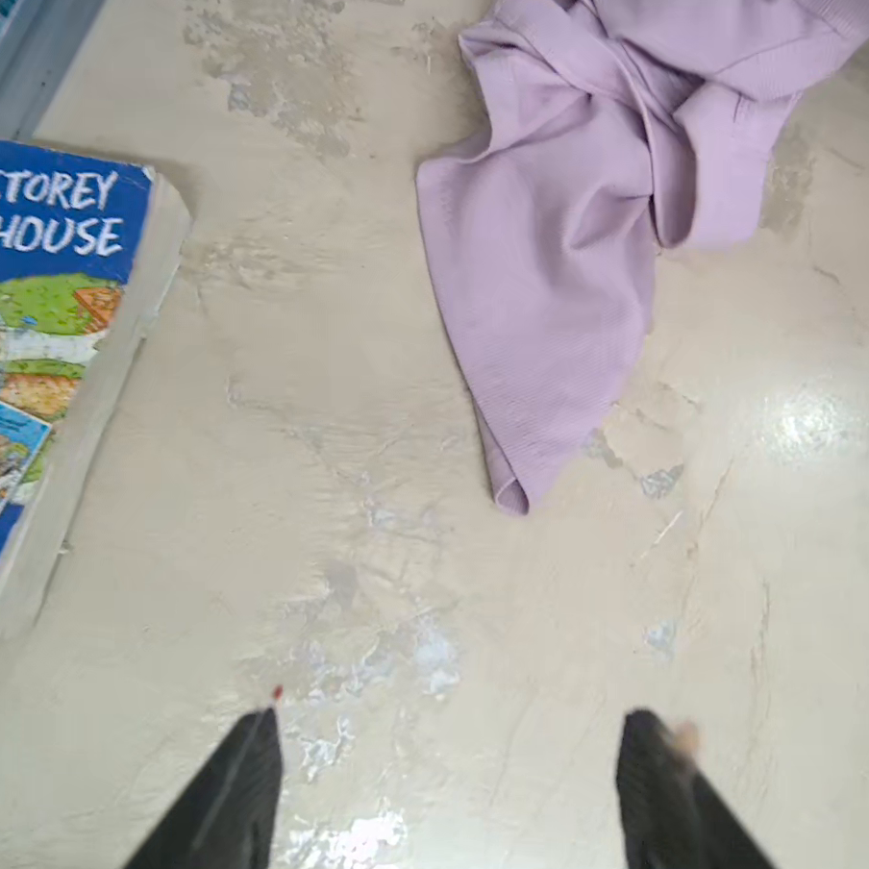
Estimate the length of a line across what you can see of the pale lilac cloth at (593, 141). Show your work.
Real size ≈ 18.8 cm
Opposite edges: (464, 55), (741, 239)
Size in pixels = √((741 − 464)² + (239 − 55)²) = 333 px
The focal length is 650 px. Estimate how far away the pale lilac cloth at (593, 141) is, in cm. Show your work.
Distance = focal length × real size / size in pixels = 650 × 18.8 / 333 = 36.7 cm
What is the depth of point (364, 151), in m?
0.364
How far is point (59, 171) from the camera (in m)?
0.302
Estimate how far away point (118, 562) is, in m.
0.290
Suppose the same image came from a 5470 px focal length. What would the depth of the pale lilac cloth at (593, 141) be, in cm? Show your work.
Distance = focal length × real size / size in pixels = 5470 × 18.8 / 333 = 308.8 cm
